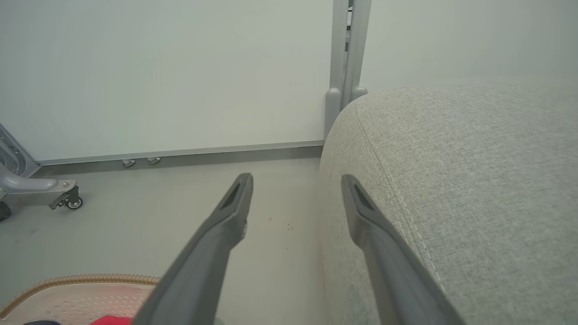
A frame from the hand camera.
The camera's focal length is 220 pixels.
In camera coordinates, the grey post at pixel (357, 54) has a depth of 51 centimeters.
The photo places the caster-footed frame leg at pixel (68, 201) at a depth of 59 centimeters.
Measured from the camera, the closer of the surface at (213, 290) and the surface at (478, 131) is the surface at (213, 290).
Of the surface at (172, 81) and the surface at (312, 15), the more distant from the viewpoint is the surface at (172, 81).
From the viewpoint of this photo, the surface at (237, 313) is 39 centimeters away.
